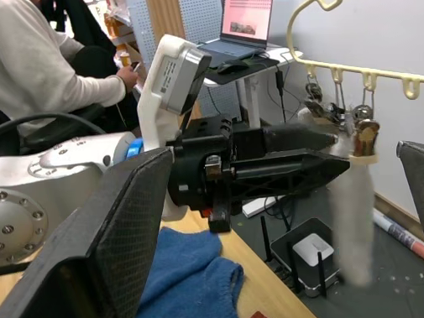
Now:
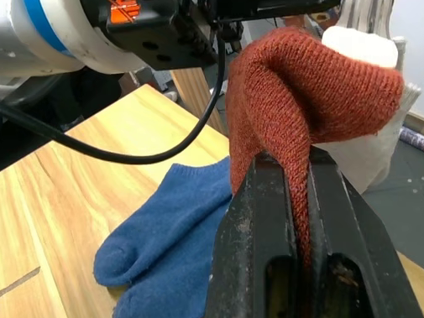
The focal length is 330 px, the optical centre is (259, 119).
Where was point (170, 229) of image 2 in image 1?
[148, 286]
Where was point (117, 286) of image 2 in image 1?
out of view
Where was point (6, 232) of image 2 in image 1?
hidden
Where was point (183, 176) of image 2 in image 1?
[170, 240]
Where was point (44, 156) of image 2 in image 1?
hidden
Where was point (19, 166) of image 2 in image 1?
hidden
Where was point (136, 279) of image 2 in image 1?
out of view
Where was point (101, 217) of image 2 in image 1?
hidden
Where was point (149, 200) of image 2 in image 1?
hidden
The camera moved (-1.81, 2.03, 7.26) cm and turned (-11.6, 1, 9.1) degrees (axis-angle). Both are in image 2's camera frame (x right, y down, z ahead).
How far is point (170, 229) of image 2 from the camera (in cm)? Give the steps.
Match in image 1: (148, 286)
Lens distortion: small
Without the rotation = (148, 286) rotated by (11.6, -1, -9.1) degrees = (171, 224)
Disparity in y = 224 - 229 = -5 px, too small to triangulate
Estimated depth ~ 32.0 cm
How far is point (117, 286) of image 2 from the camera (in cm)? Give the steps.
Match in image 1: out of view, so can't triangulate
Estimated depth ~ 30.6 cm
